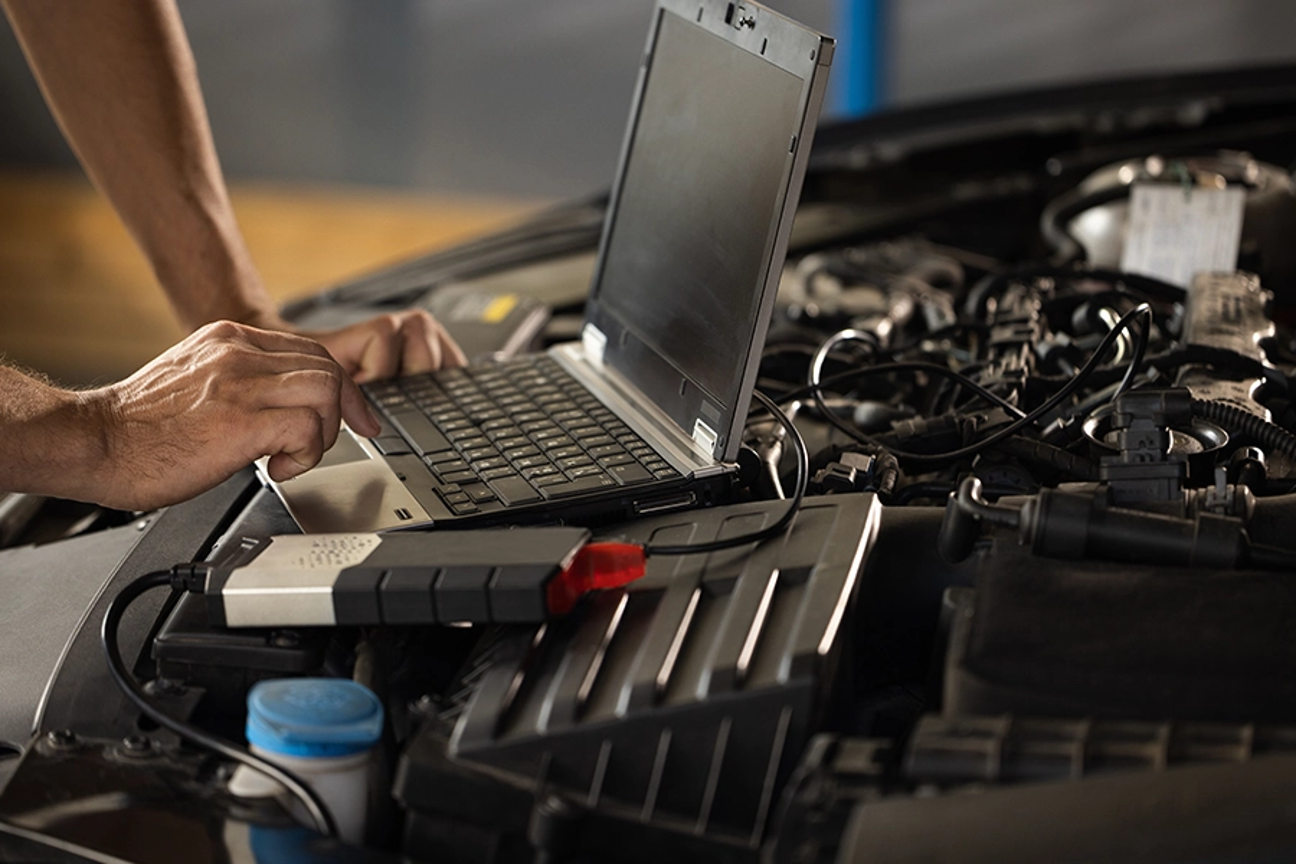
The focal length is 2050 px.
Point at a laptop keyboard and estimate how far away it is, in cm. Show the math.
Pixel: (510, 434)
Endpoints: (369, 396), (677, 474)
Span in pixels = √((677 − 369)² + (474 − 396)²) = 318 px
Physical span ≈ 20.9 cm
Depth = focal length × physical span ÷ span in pixels = 2050 × 20.9 ÷ 318 = 134.7 cm
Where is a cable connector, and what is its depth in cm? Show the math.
Pixel: (595, 573)
Endpoints: (545, 598), (642, 547)
Span in pixels = √((642 − 545)² + (598 − 547)²) = 110 px
Physical span ≈ 5.8 cm
Depth = focal length × physical span ÷ span in pixels = 2050 × 5.8 ÷ 110 = 108.1 cm
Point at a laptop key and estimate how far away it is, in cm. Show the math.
Pixel: (579, 486)
Endpoints: (542, 491), (614, 480)
Span in pixels = √((614 − 542)² + (491 − 480)²) = 73 px
Physical span ≈ 4.4 cm
Depth = focal length × physical span ÷ span in pixels = 2050 × 4.4 ÷ 73 = 123.6 cm
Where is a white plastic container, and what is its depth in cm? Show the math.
Pixel: (316, 743)
Endpoints: (268, 681), (367, 814)
Span in pixels = √((367 − 268)² + (814 − 681)²) = 166 px
Physical span ≈ 8.1 cm
Depth = focal length × physical span ÷ span in pixels = 2050 × 8.1 ÷ 166 = 100.0 cm
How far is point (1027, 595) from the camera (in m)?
0.995
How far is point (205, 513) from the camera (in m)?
1.258
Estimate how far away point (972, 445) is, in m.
1.247
